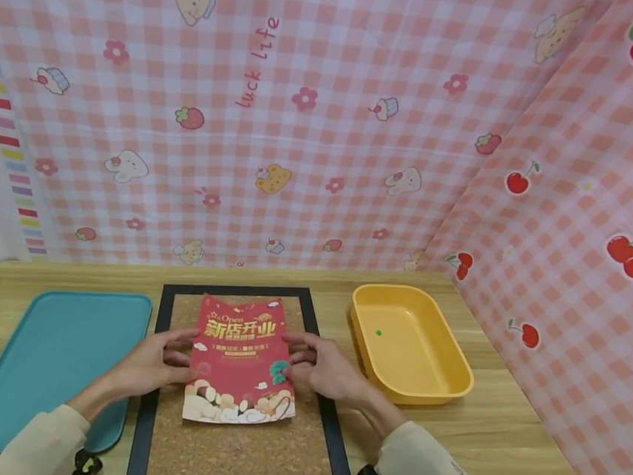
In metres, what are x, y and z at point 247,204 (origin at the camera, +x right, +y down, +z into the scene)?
(-0.134, -0.072, 0.721)

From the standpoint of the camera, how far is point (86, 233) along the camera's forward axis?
27.04 inches

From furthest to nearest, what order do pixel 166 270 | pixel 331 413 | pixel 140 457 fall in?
pixel 166 270 > pixel 331 413 > pixel 140 457

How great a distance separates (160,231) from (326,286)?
376mm

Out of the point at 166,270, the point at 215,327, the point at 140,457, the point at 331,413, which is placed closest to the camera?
the point at 140,457

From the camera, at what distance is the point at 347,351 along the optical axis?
77.0 cm

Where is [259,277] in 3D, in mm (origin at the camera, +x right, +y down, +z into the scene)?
(-122, 96, 792)

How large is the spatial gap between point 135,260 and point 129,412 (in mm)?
358

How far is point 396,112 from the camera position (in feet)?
2.10

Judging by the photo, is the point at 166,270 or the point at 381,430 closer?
the point at 381,430

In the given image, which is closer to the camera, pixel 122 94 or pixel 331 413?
pixel 122 94

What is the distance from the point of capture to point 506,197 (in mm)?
734

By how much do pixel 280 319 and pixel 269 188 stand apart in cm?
27.0

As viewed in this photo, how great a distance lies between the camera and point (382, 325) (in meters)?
0.75

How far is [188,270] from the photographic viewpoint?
775 mm

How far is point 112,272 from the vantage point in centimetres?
72.7

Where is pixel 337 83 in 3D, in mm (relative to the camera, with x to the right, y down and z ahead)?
(31, -262, 583)

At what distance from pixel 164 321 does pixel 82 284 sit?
20.4 centimetres

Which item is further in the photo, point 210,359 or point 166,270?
point 166,270

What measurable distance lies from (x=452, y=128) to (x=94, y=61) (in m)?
0.57

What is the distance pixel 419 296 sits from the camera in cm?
74.2

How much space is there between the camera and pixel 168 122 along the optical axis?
0.56 m

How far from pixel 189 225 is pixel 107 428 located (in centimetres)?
40.7
